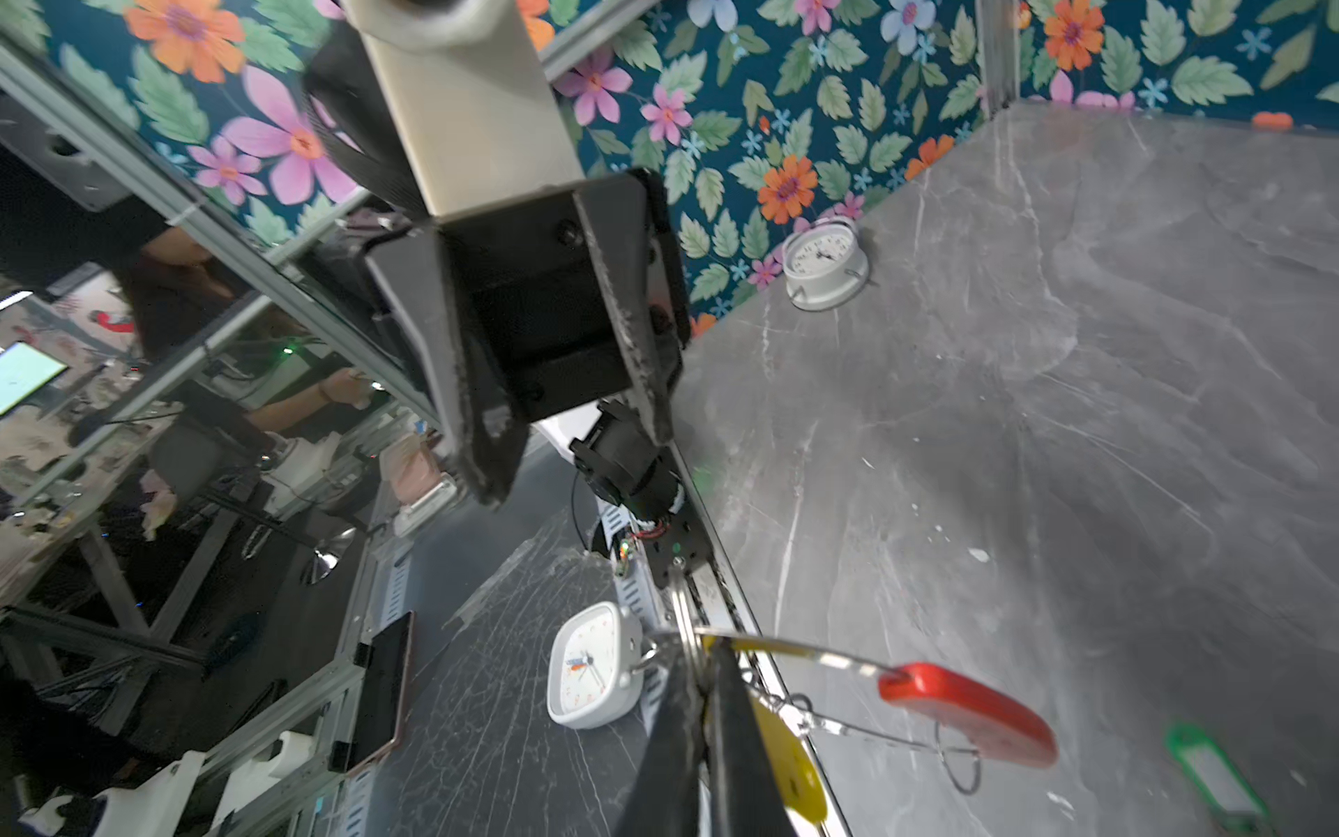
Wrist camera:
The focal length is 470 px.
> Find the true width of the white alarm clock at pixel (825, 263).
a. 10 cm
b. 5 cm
a. 10 cm
